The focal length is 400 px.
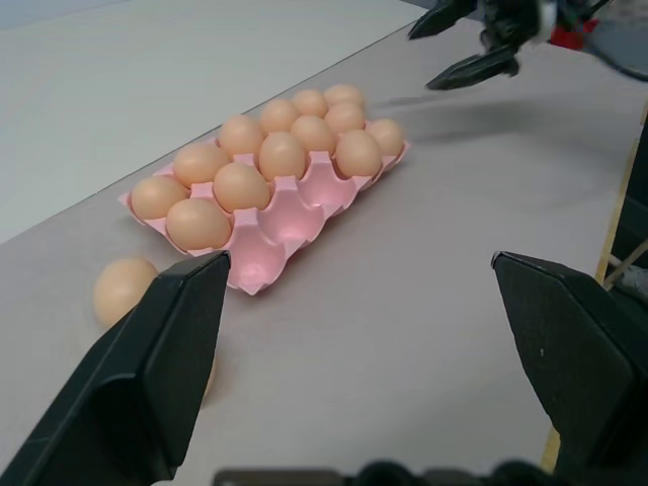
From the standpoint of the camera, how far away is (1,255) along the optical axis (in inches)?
10.94

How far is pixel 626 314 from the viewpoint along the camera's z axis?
68 mm

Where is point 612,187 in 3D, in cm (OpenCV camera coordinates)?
(28.0, -5.6, 38.4)

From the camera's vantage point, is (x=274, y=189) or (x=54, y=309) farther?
(x=274, y=189)

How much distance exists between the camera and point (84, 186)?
1.091 feet

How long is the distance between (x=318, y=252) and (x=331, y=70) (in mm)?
310

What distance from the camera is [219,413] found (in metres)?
0.22

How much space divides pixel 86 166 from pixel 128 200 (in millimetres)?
103

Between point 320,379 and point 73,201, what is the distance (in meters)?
0.25

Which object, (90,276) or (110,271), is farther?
(90,276)

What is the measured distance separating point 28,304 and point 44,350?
0.04m

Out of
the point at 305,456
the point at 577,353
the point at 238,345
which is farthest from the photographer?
the point at 238,345

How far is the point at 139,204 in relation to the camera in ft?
0.91

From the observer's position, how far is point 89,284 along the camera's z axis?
270 millimetres

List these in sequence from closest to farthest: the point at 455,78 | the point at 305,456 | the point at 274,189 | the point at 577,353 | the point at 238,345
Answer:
1. the point at 577,353
2. the point at 305,456
3. the point at 238,345
4. the point at 274,189
5. the point at 455,78

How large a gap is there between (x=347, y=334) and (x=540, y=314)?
183 millimetres

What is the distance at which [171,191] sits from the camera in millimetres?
284

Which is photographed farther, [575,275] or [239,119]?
[239,119]

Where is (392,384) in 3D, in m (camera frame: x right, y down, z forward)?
(0.040, 0.083, 0.237)

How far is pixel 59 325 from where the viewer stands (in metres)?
0.25

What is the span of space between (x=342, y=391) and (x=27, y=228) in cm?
26.2

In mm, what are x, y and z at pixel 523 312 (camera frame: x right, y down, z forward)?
(46, 15, 90)

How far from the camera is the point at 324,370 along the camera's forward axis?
0.790ft
